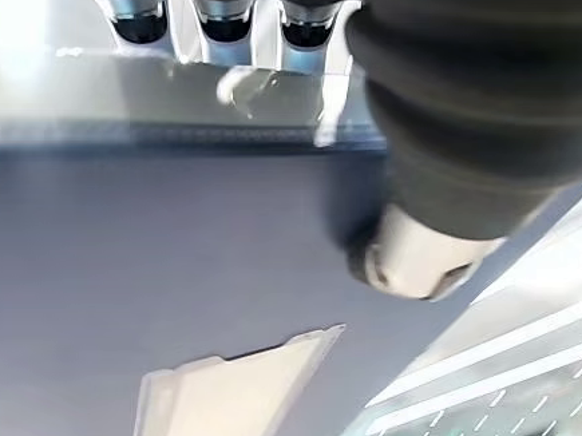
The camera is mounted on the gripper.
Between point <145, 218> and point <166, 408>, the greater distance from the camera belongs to point <166, 408>.
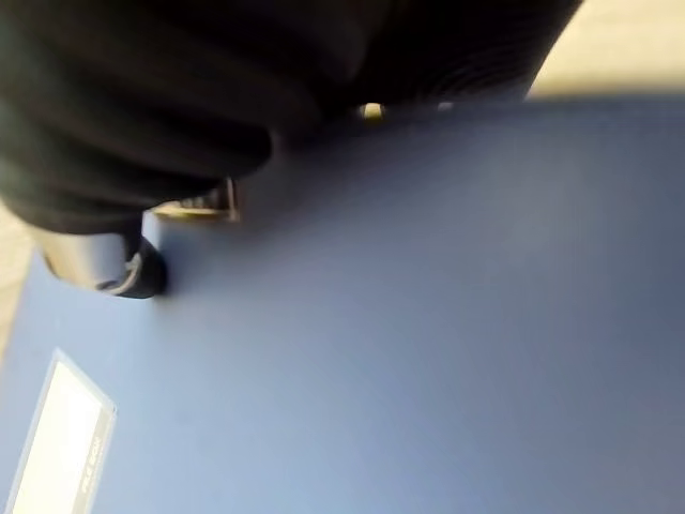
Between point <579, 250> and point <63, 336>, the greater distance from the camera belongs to point <63, 336>.
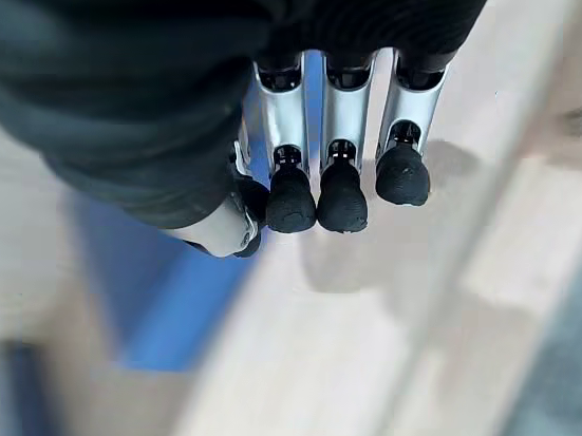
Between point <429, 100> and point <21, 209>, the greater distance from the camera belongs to point <21, 209>.
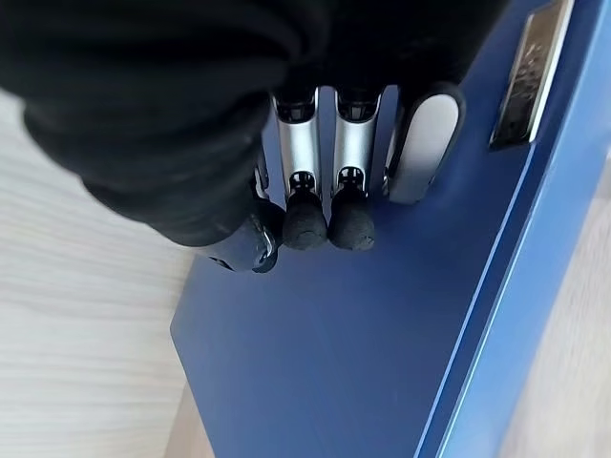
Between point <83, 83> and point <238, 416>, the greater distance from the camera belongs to point <238, 416>.
